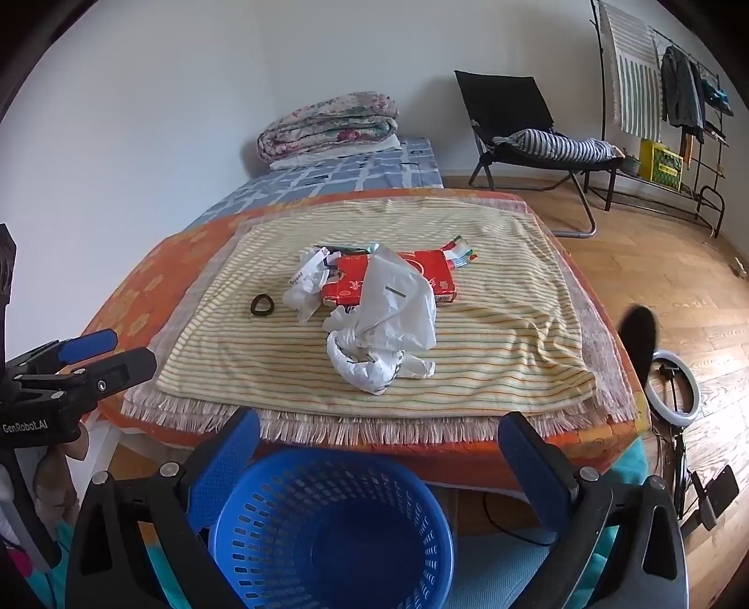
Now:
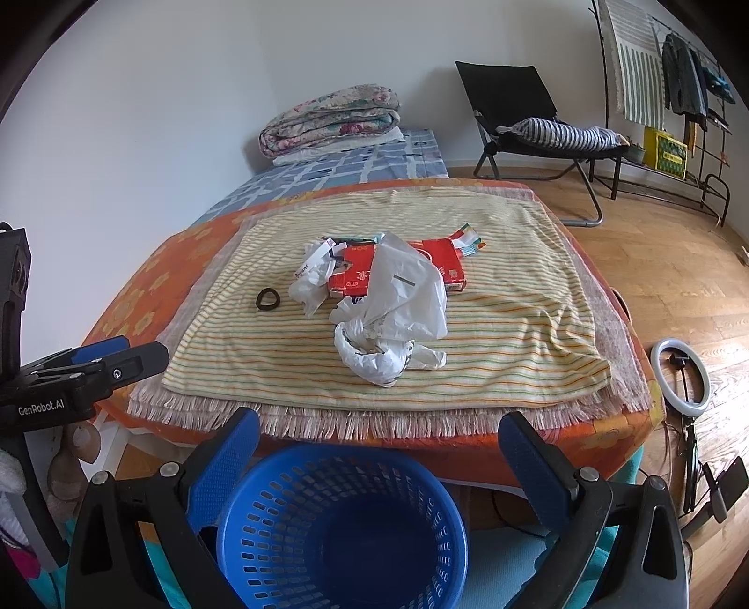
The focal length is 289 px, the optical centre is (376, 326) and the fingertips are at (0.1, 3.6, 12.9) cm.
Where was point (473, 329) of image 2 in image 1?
[462, 340]
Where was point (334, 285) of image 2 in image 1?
[328, 293]
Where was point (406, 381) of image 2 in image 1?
[395, 389]
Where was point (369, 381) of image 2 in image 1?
[360, 388]
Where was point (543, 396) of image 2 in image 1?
[529, 406]
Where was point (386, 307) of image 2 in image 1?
[377, 317]
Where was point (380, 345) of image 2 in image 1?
[370, 354]
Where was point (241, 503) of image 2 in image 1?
[233, 504]
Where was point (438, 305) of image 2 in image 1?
[428, 316]
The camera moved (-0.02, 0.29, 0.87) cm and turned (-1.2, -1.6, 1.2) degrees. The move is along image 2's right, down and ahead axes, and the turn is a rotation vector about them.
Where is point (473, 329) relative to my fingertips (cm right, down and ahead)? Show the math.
Same point in image 1: (462, 340)
Lens distortion: small
With the camera's turn undone = (462, 340) rotated by (1.2, 1.6, -1.2) degrees = (471, 332)
Shift in y = 332 - 329 = 3 px, too small to triangulate
Depth ≈ 28.5 cm
Right of the camera ≈ 9.9 cm
Down from the camera ≈ 0.3 cm
From the fingertips = (right, down, depth) - fingertips = (9.9, 0.3, 28.5) - (0.1, 3.6, 12.9) = (9.8, -3.3, 15.6) cm
Between the fingers? no
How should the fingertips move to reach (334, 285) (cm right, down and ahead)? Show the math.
Same point in image 1: (328, 293)
Lens distortion: small
With the camera's turn undone = (328, 293) rotated by (1.2, 1.6, -1.2) degrees = (335, 288)
Shift in y = 288 - 285 = 3 px, too small to triangulate
Depth ≈ 31.2 cm
Right of the camera = (x - centre x) · depth / focal length = (334 - 376) · 31.2 / 289 = -4.5 cm
Down from the camera = (y - centre y) · depth / focal length = (285 - 326) · 31.2 / 289 = -4.4 cm
From the fingertips = (right, down, depth) - fingertips = (-4.5, -4.4, 31.2) - (0.1, 3.6, 12.9) = (-4.6, -8.0, 18.3) cm
Between the fingers? no
